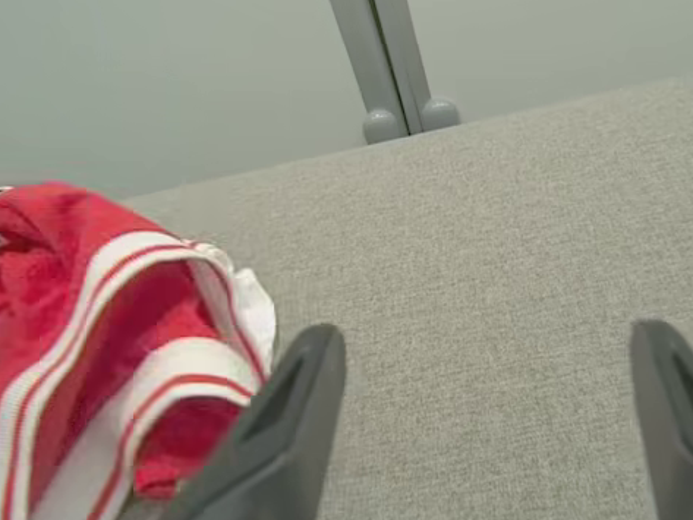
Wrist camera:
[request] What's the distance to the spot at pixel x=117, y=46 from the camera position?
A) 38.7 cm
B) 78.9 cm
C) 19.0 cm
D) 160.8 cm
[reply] B) 78.9 cm
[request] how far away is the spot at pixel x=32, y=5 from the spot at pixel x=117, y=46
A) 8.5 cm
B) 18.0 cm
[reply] A) 8.5 cm
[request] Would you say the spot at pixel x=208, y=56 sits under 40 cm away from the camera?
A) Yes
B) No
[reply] B) No
